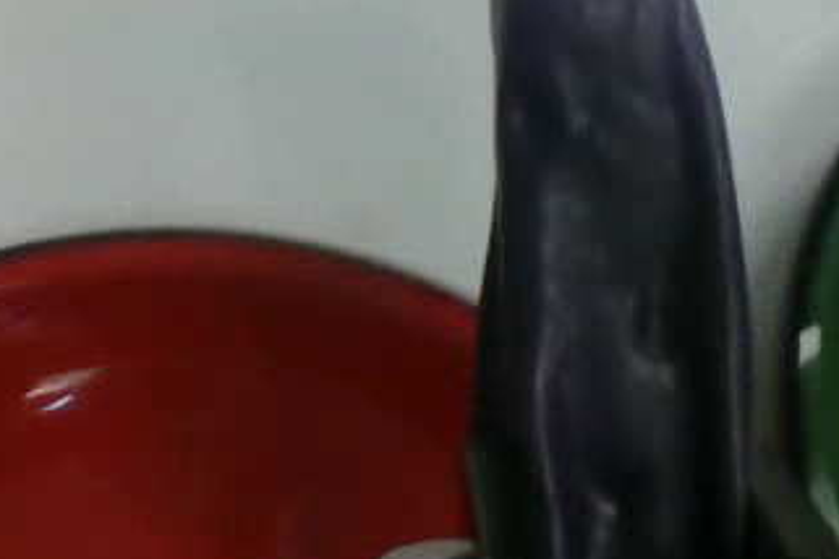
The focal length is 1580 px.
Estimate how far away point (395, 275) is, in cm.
29.6
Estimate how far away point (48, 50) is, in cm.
37.1
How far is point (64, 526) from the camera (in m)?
0.32
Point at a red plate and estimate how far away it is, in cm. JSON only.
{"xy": [90, 437], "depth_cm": 31.8}
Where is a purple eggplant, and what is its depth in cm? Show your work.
Pixel: (612, 340)
Endpoints: (496, 203), (736, 204)
Size in pixels = sqrt((736 - 496)**2 + (204 - 203)**2) = 240 px
True size ~ 2.5 cm
Distance = focal length * true size / size in pixels = 1580 * 2.5 / 240 = 16.5 cm
